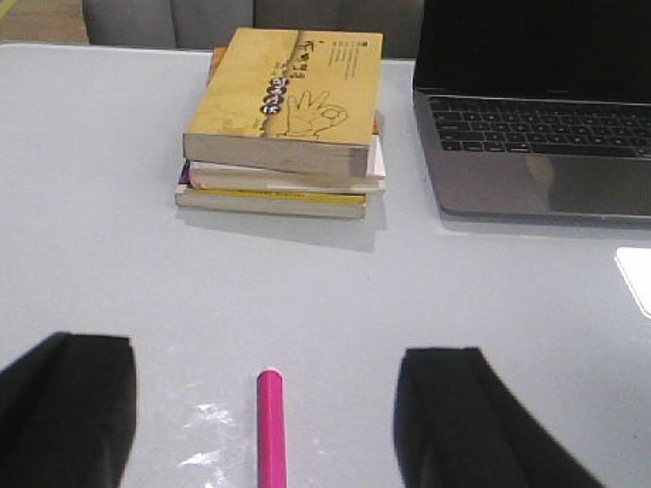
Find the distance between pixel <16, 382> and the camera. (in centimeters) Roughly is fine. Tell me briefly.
Somewhere near 9 cm.
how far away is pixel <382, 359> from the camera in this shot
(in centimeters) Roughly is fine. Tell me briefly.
That's 45 cm.
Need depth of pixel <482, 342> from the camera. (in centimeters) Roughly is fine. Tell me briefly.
It's 47 cm away.
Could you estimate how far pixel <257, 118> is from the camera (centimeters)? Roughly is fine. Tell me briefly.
Roughly 55 cm.
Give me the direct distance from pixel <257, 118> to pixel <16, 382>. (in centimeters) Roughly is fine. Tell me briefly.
Approximately 48 cm.
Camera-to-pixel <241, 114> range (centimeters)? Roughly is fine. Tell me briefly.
55 cm, roughly.
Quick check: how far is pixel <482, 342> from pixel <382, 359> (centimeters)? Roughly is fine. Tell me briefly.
It comes to 7 cm.
